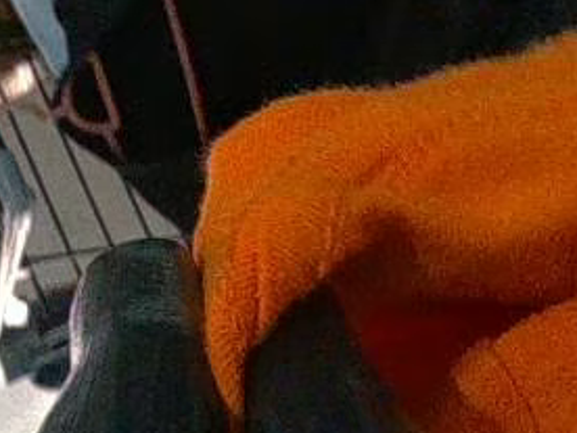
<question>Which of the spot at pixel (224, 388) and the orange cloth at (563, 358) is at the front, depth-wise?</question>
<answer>The spot at pixel (224, 388)</answer>
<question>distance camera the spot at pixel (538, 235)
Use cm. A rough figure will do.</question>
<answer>~9 cm</answer>
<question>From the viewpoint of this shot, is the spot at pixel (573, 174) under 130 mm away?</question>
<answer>Yep</answer>
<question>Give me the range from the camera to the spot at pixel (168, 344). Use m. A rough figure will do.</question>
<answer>~0.07 m</answer>
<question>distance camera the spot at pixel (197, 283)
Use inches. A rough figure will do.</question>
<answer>~3 in</answer>
